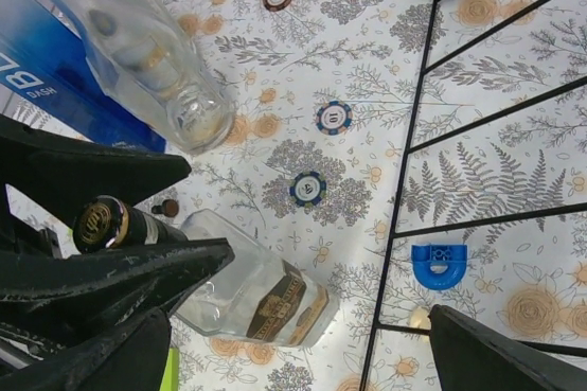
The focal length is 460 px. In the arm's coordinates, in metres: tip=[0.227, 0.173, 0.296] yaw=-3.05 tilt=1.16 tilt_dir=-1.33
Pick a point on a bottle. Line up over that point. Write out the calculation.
Bottle: at (261, 302)
Spot straight below the gripper: (407, 358)
Error right in the image ~ -0.066 m
Error up in the image ~ 0.027 m
Image right, in the arm's axes = (cos(yaw), sin(yaw)) = (cos(-3.05), sin(-3.05)) = (-0.996, -0.091)
Image up, in the arm's axes = (-sin(yaw), cos(yaw)) = (0.091, -0.996)
Move = error right * image right + error up * image up = -0.066 * (-0.996, -0.091) + 0.027 * (0.091, -0.996) = (0.068, -0.021) m
Target = tip + move = (0.227, 0.173) + (0.068, -0.021) = (0.295, 0.152) m
Distance to move = sqrt(0.068**2 + (-0.021)**2) = 0.071 m
Lined up before the move (within 0.02 m)? 0.071 >= 0.02, so no
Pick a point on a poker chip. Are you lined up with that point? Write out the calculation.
Poker chip: at (335, 113)
Spot straight below the gripper: (407, 358)
Error right in the image ~ -0.059 m
Error up in the image ~ 0.258 m
Image right, in the arm's axes = (cos(yaw), sin(yaw)) = (cos(-3.05), sin(-3.05)) = (-0.996, -0.091)
Image up, in the arm's axes = (-sin(yaw), cos(yaw)) = (0.091, -0.996)
Move = error right * image right + error up * image up = -0.059 * (-0.996, -0.091) + 0.258 * (0.091, -0.996) = (0.082, -0.252) m
Target = tip + move = (0.227, 0.173) + (0.082, -0.252) = (0.309, -0.079) m
Distance to move = sqrt(0.082**2 + (-0.252)**2) = 0.265 m
Lined up (within 0.02 m)? 0.265 >= 0.02, so no
